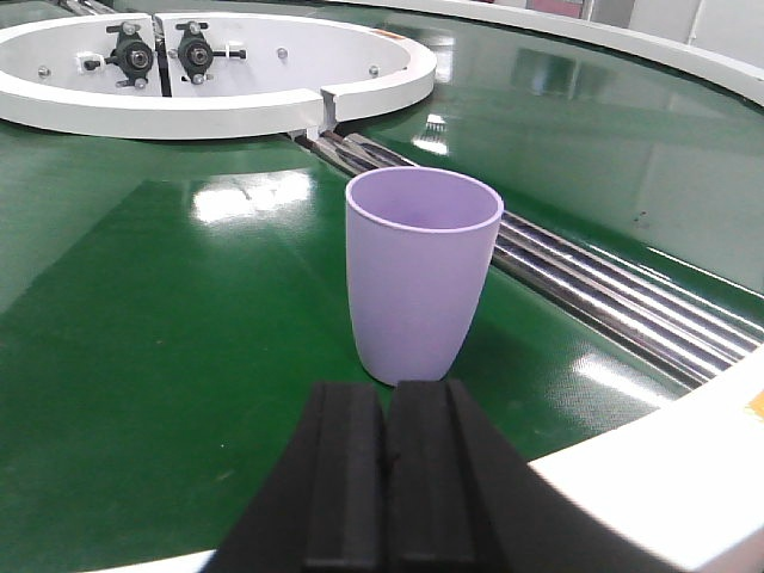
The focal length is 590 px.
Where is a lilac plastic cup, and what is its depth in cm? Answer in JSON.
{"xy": [396, 244], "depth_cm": 25.8}
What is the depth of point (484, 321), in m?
0.375
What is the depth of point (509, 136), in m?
0.708
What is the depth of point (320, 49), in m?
1.090
